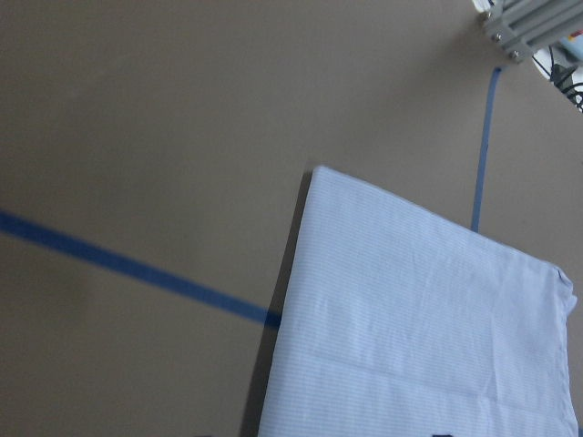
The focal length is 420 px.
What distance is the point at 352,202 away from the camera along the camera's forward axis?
31.7 cm

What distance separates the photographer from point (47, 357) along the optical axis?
0.199 meters

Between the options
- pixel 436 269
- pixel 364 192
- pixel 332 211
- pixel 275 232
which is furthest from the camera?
pixel 436 269

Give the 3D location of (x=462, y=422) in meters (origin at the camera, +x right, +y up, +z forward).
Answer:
(0.129, -0.153, 0.320)

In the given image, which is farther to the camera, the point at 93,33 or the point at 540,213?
the point at 540,213

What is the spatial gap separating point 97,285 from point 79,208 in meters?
0.041

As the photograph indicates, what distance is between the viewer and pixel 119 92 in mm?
243

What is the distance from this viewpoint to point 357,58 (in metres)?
0.353

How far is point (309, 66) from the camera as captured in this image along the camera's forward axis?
32.4 centimetres

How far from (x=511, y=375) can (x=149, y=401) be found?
30.4cm

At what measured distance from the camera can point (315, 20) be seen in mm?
338

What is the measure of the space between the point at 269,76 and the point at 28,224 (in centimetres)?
18.0

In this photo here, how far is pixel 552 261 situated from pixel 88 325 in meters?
0.442

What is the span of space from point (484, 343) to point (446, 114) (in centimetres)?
21.0

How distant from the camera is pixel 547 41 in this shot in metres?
0.445

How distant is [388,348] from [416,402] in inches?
1.73

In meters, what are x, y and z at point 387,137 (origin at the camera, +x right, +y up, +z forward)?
(0.079, 0.070, 0.352)

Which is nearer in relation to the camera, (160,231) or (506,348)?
(160,231)

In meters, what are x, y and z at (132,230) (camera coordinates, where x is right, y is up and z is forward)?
(-0.087, -0.005, 0.231)

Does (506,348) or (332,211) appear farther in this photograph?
(506,348)

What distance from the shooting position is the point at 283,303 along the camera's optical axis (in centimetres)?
27.1

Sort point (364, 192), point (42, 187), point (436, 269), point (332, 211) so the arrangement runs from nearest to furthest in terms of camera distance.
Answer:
point (42, 187), point (332, 211), point (364, 192), point (436, 269)

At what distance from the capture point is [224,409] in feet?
0.776
